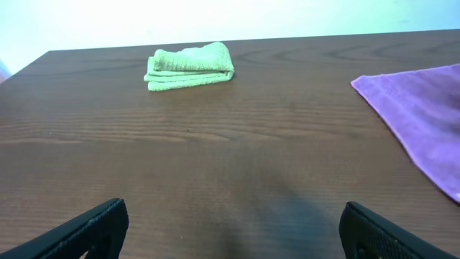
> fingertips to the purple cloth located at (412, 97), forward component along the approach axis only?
27.9 cm
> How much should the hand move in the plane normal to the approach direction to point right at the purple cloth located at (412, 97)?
28.5 cm right / 4.2 cm down
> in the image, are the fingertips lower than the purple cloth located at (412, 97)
yes
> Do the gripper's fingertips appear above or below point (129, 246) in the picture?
above
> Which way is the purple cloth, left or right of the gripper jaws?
right
